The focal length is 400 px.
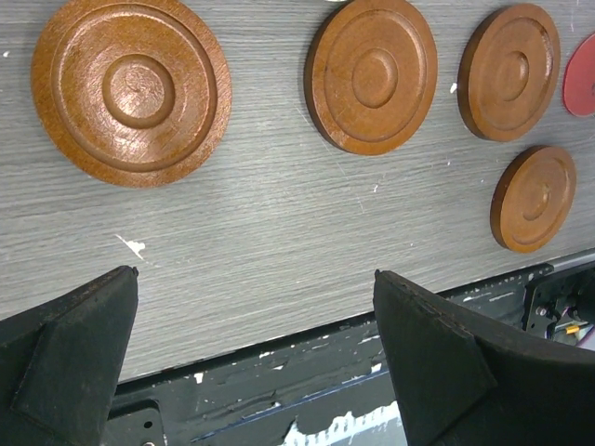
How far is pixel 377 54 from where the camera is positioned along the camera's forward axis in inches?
11.41

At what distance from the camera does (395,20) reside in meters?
0.286

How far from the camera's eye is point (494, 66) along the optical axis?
34.4cm

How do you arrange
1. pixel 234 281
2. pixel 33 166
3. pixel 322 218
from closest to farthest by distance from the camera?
pixel 33 166, pixel 234 281, pixel 322 218

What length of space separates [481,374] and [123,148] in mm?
211

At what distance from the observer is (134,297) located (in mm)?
140

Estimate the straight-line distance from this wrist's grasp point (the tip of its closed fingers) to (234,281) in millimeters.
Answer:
152

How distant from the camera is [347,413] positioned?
0.392 meters

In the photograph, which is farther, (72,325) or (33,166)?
(33,166)

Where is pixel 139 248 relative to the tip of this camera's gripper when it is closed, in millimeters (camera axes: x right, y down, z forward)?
(-87, -2, 106)

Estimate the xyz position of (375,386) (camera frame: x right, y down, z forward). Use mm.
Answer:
(75, 161, 400)

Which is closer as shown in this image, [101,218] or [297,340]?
[101,218]

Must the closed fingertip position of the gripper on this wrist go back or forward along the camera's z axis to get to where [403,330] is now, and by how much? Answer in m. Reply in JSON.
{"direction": "back", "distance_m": 0.029}

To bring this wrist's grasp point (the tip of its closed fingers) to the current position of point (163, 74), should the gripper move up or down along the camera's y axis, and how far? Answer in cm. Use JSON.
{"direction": "up", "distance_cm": 10.4}

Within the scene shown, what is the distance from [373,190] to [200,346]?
7.20 inches

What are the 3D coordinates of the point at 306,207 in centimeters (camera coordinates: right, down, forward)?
(0.6, -1.2, 30.7)

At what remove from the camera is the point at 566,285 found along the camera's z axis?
0.493 meters

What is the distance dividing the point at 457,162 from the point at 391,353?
0.280 m

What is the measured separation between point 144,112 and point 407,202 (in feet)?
0.746

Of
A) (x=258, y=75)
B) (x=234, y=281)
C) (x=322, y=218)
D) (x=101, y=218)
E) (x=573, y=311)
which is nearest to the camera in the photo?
(x=101, y=218)

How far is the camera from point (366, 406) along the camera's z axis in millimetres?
402

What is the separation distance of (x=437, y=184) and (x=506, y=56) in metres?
0.117

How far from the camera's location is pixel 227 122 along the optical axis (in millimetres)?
249

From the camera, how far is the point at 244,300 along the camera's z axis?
305 millimetres

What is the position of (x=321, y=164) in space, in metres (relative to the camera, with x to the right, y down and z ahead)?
(0.017, -0.043, 0.302)

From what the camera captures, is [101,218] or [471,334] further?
[101,218]

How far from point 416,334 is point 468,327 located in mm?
23
